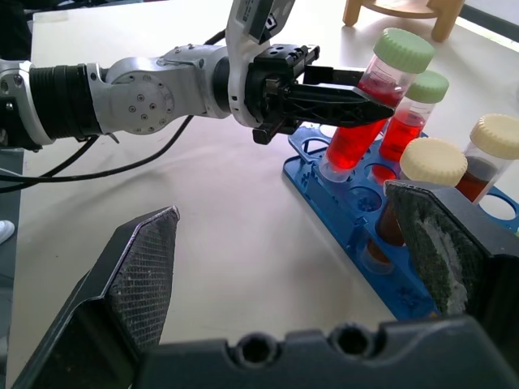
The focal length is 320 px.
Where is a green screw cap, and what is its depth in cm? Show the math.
Pixel: (408, 53)
Endpoints: (380, 39), (428, 63)
Apparent size = √((428 − 380)² + (63 − 39)²) = 54 px
Actual size ≈ 3.2 cm
Distance = focal length × actual size ÷ apparent size = 320 × 3.2 ÷ 54 = 19.0 cm
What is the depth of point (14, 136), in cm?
23.7
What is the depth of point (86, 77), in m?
0.236
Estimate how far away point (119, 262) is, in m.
0.067
